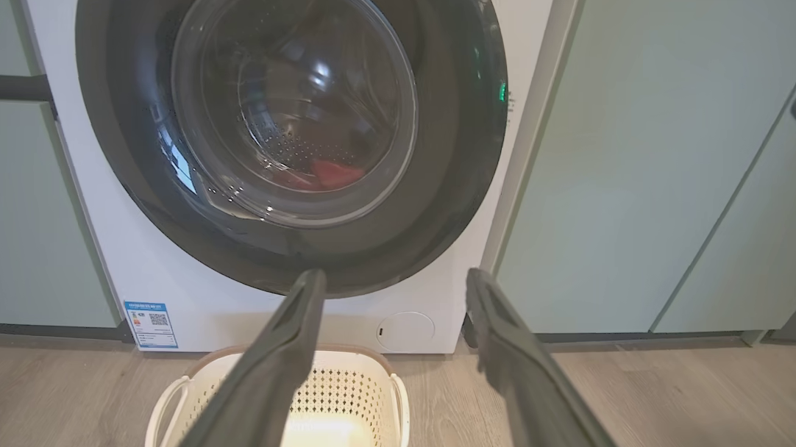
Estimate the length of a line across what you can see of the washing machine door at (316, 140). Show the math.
Actual size: about 48.4 cm
Opposite edges: (98, 140), (502, 140)
Size in pixels = 502 - 98 = 404 px
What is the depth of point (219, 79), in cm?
44.7
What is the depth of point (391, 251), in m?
0.54
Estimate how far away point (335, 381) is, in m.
0.58
